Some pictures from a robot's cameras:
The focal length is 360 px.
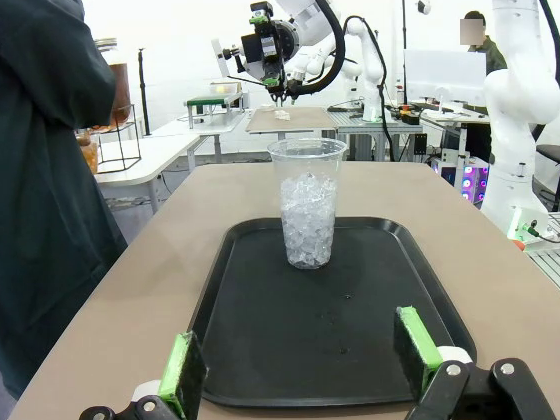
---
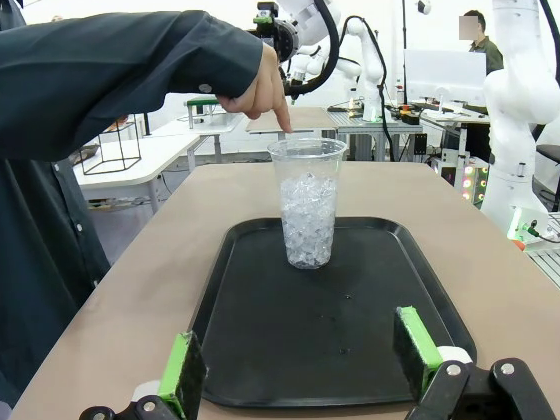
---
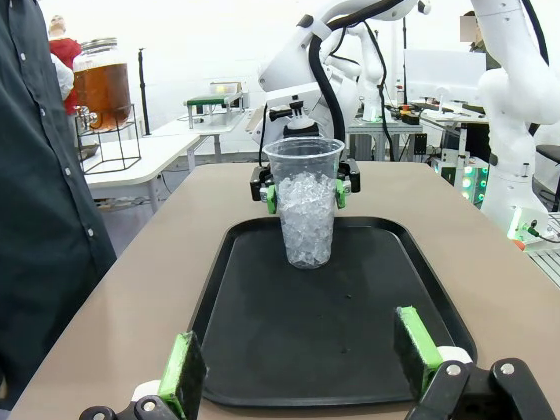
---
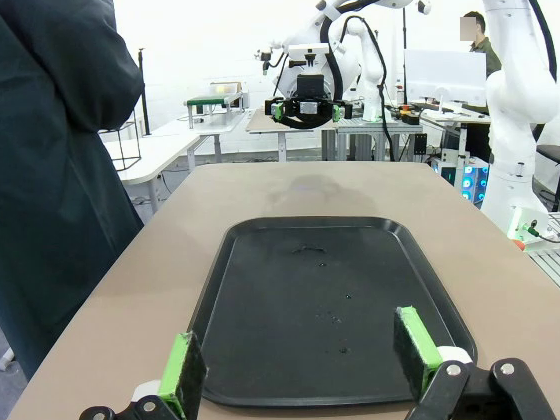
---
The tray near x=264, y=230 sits 1.8ft from the camera.
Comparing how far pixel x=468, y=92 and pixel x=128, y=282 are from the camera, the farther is pixel x=468, y=92.
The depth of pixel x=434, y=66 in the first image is 7.0ft.
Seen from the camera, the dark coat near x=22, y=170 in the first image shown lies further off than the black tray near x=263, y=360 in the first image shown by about 0.2ft.
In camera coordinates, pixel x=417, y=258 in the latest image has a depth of 1.4ft.
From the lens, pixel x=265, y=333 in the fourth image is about 1.1ft away.
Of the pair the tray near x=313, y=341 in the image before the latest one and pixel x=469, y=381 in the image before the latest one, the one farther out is the tray near x=313, y=341 in the image before the latest one.
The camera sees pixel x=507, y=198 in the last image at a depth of 2.3ft.
